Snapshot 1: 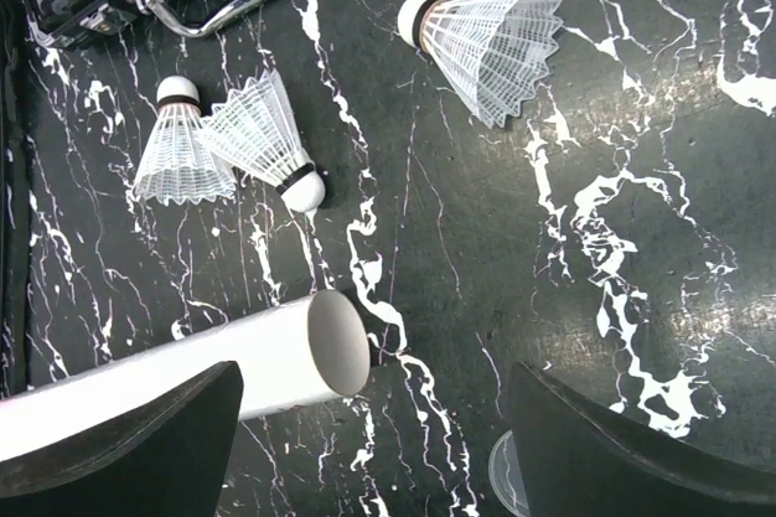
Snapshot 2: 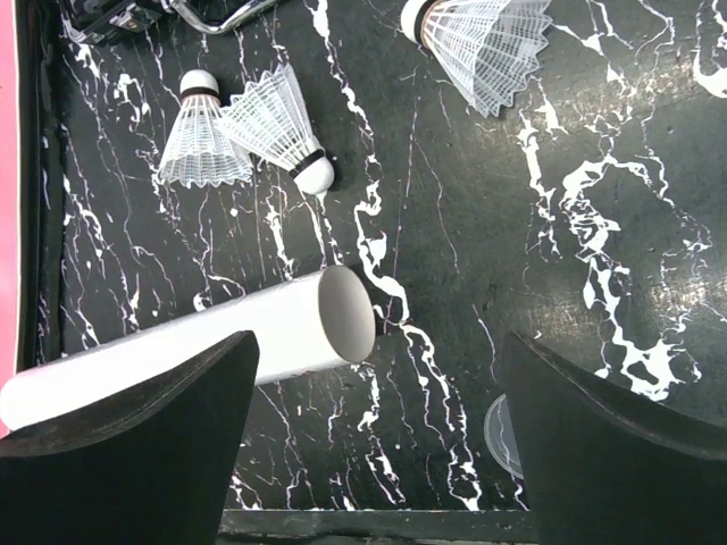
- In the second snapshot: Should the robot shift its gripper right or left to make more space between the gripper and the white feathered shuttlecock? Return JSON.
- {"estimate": "right"}
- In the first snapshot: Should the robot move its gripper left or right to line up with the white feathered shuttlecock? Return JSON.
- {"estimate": "left"}
